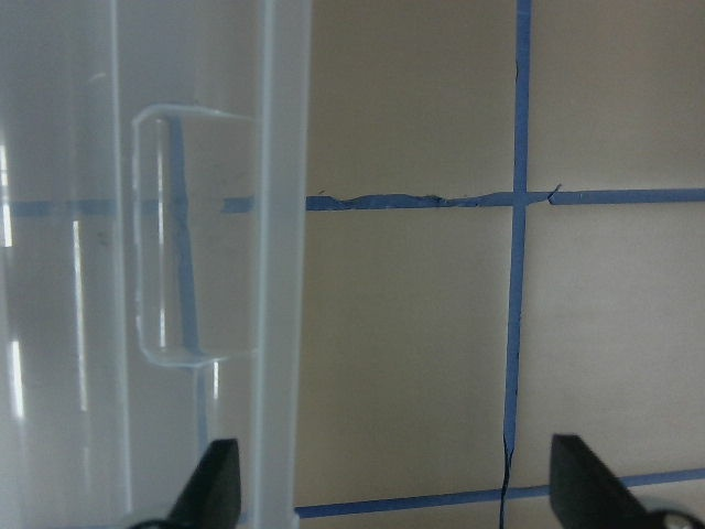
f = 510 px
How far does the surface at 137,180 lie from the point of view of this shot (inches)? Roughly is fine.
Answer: 13 inches.
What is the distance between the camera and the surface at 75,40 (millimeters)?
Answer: 320 millimeters.
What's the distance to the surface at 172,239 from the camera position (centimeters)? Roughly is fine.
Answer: 35 centimeters.
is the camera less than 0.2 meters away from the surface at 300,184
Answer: Nope.
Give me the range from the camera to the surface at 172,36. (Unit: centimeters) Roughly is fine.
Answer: 33 centimeters.
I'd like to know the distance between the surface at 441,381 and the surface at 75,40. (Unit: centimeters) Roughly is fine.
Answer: 34 centimeters.
